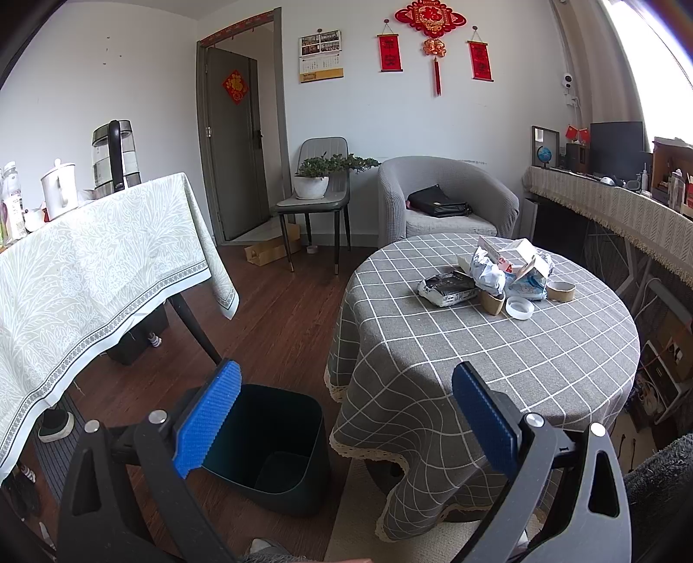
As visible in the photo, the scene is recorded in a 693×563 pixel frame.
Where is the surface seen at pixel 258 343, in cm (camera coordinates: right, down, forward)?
(-36.3, 23.9, 106.9)

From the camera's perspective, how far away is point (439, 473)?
0.697 feet

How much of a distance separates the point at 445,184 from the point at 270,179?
2.07m

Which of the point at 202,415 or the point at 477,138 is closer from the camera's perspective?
the point at 202,415

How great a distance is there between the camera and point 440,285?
1.049ft

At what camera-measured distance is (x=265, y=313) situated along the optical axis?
1266mm

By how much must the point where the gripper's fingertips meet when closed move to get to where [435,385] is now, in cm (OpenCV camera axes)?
(8.0, 5.2, 8.4)

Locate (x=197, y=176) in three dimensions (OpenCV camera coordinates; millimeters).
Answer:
(-1293, -969, 1941)

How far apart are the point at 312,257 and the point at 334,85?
1258 mm

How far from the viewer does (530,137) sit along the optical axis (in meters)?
1.28

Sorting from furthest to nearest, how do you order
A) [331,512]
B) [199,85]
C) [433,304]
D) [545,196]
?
[199,85] > [545,196] > [331,512] > [433,304]

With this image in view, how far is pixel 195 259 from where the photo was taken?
0.59 m

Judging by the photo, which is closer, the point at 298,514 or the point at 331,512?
the point at 298,514

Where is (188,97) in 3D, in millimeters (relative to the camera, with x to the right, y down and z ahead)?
(-1338, -1633, 1553)

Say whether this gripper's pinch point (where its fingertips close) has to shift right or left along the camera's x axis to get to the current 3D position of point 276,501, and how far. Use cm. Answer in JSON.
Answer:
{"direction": "left", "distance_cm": 11.7}

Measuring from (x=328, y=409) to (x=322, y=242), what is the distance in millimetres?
1464

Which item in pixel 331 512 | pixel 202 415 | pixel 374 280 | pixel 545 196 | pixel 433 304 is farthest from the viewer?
pixel 545 196

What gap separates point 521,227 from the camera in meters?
1.53

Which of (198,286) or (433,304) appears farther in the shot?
(198,286)

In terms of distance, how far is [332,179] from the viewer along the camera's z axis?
165.3 cm

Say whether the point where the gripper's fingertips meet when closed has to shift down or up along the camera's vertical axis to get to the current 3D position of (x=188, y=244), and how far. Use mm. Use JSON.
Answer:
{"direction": "up", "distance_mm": 138}

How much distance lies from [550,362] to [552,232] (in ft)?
5.33

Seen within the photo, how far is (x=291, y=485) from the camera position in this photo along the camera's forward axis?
1.739 feet

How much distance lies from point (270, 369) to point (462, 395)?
0.94 m

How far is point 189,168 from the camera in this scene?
182.7 centimetres

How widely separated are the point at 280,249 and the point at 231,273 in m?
0.40

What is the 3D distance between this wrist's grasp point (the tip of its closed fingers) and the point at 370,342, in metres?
0.15
